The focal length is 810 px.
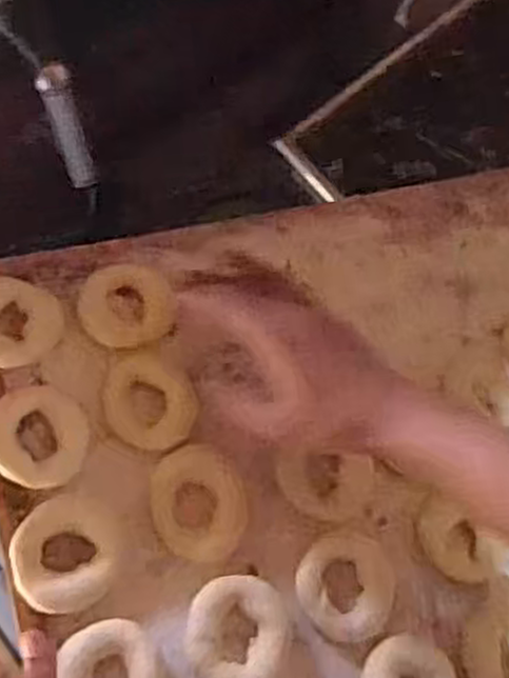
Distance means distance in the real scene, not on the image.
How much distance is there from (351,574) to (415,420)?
0.138m

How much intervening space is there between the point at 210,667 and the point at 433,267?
14.96 inches

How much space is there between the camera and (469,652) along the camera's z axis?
2.006 ft

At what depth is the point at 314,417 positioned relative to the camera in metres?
0.556

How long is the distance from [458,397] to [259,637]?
24.3 centimetres

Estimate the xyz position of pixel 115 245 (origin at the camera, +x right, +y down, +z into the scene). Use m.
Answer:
(-0.111, -0.078, 0.646)

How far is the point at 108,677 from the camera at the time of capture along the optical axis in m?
0.540

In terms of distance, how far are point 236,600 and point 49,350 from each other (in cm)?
21.6

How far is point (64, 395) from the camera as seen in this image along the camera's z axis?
59.8 cm

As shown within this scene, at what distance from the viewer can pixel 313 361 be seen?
0.565 meters

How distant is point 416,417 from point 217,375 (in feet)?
0.549

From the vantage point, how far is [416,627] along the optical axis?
23.86 inches

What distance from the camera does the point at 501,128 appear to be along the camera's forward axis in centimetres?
111.4

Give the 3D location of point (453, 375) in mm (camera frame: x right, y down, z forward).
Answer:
(164, 25, 686)

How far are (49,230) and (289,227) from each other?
631mm

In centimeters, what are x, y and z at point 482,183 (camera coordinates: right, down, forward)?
(22.6, -15.8, 79.4)

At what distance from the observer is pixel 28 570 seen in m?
0.544

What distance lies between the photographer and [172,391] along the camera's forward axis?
0.611 meters
